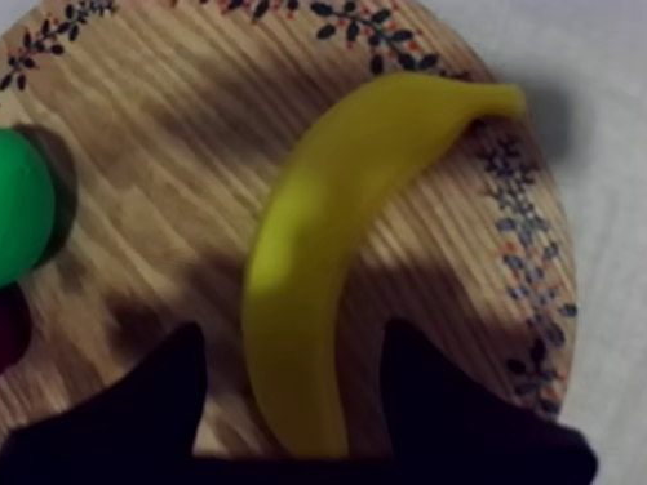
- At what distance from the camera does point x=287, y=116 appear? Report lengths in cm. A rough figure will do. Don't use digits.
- Eighteen centimetres
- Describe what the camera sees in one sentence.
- A yellow banana lies on a round wooden board with a painted leaf-and-berry border, between two dark gripper jaws, with a green rounded object and a dark red one partly visible at the left.
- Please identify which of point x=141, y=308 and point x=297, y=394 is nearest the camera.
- Point x=297, y=394
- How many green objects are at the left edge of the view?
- There is one green object at the left edge.
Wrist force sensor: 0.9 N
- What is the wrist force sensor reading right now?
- The wrist force sensor reads 0.9 N.
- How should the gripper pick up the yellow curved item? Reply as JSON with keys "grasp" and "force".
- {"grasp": "close the jaws across its narrow width, around the middle", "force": "gentle"}
